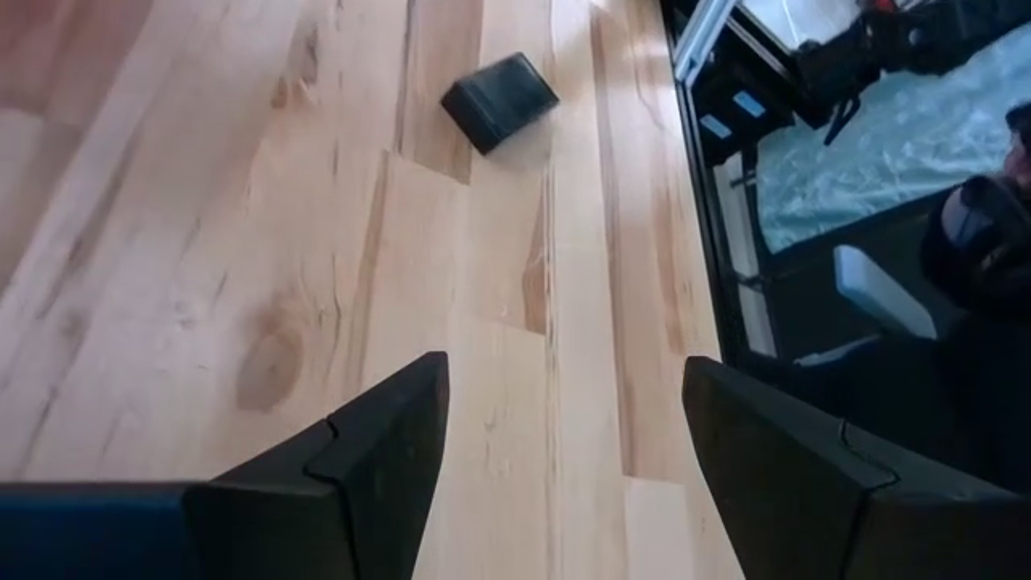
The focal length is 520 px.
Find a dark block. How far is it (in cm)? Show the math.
Position in the image: (500, 99)
Edges: (479, 71), (519, 129)
Apparent span = sqrt((519 - 479)**2 + (129 - 71)**2) = 70 px
Physical span ~ 3.4 cm
Depth = focal length * physical span / apparent span = 520 * 3.4 / 70 = 25.3 cm
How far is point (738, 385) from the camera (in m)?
0.088
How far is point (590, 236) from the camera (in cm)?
28.4
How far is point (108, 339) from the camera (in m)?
0.140
